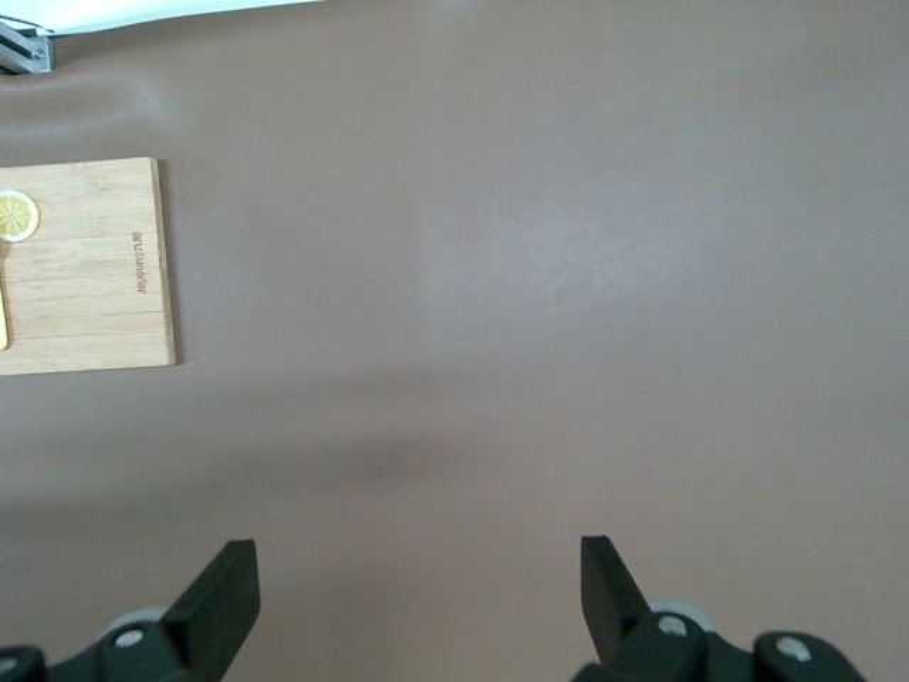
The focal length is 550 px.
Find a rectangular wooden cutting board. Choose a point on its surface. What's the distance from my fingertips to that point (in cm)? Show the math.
Where the fingertips would meet: at (421, 543), depth: about 16.4 cm
Rectangular wooden cutting board: at (87, 299), depth: about 62.7 cm
Ahead = object depth - fingertip depth = 62.7 - 16.4 = 46.3 cm
Right of the fingertips: about -41.6 cm
Down from the fingertips: about -11.1 cm
Total distance = sqrt(ahead^2 + right^2 + down^2) = sqrt(46.3^2 + (-41.6)^2 + (-11.1)^2) = 63.2 cm
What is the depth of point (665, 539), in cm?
62.7
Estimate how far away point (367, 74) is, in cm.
61.1
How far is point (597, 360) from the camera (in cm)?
61.8
